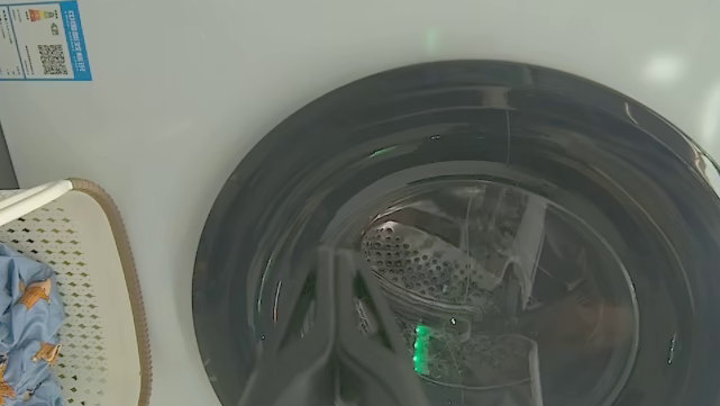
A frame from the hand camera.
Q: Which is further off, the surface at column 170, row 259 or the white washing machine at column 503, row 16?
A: Out of the surface at column 170, row 259 and the white washing machine at column 503, row 16, the one further from the camera is the surface at column 170, row 259.
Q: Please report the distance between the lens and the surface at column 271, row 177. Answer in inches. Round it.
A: Looking through the camera, the surface at column 271, row 177 is about 17 inches away.
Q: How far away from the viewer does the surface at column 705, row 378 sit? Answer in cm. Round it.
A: The surface at column 705, row 378 has a depth from the camera of 45 centimeters.
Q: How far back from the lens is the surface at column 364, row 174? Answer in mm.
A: The surface at column 364, row 174 appears at a camera distance of 456 millimeters.
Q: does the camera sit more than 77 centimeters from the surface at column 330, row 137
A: no
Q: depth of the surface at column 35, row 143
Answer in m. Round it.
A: Relative to the camera, the surface at column 35, row 143 sits at a depth of 0.50 meters.
